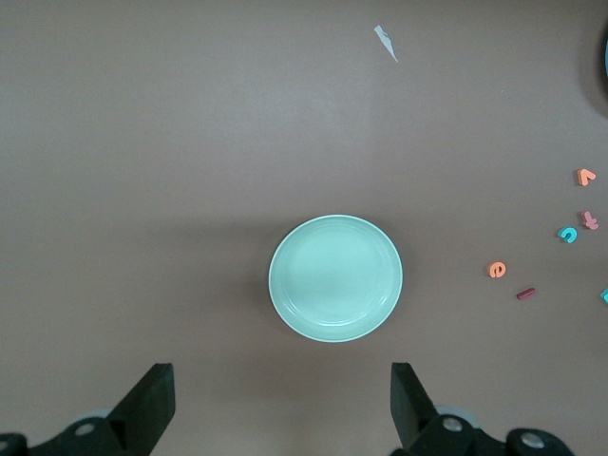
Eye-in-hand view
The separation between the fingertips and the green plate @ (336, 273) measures 0.40 m.
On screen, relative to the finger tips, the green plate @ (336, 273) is higher.
